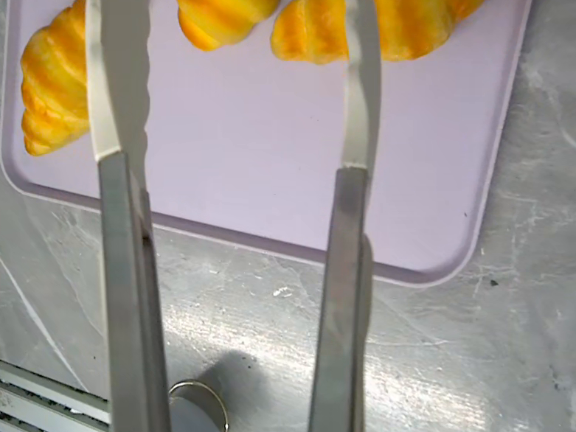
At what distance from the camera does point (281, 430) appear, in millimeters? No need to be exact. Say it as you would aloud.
three hundred seventy millimetres

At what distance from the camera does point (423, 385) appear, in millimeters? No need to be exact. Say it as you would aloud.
three hundred forty-one millimetres

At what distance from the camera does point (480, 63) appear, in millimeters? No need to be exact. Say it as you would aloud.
three hundred eighteen millimetres

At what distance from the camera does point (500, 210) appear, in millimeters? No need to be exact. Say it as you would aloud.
three hundred twenty-three millimetres

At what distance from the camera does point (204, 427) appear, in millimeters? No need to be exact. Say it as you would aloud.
three hundred thirty-two millimetres

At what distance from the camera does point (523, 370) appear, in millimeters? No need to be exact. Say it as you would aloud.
three hundred twenty-six millimetres

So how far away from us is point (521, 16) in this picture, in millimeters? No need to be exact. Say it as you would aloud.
three hundred eight millimetres

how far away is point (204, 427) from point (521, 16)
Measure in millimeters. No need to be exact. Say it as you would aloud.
three hundred nine millimetres

